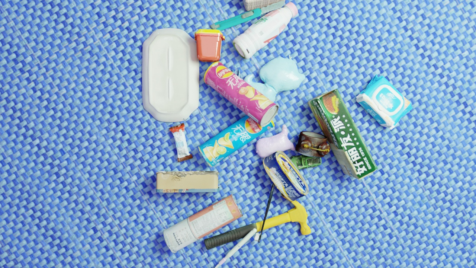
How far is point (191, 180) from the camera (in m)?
0.901
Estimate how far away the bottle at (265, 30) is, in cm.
94.2
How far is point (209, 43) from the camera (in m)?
0.887
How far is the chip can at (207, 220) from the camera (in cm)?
94.2
